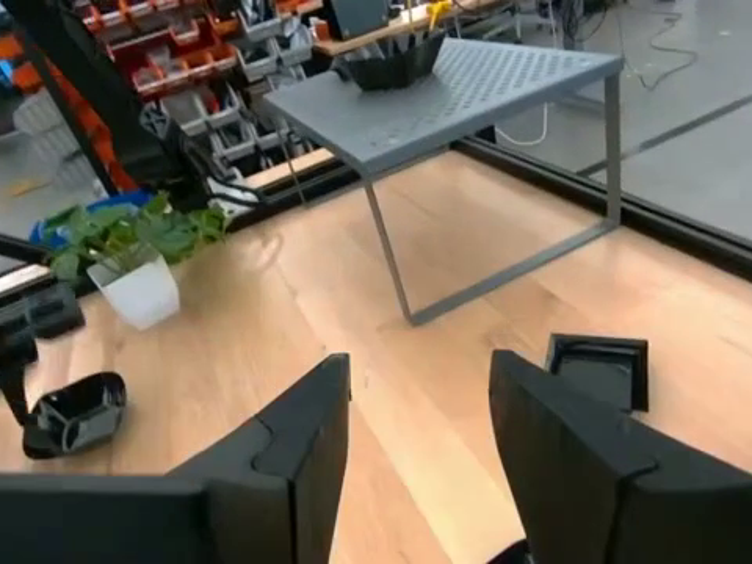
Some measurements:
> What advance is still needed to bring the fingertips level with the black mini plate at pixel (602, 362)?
Close to 208 mm.
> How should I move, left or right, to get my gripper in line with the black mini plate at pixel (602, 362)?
I'd say right.
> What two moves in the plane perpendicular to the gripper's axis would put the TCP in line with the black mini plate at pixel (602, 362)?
Move the gripper 149 mm right and 114 mm down.
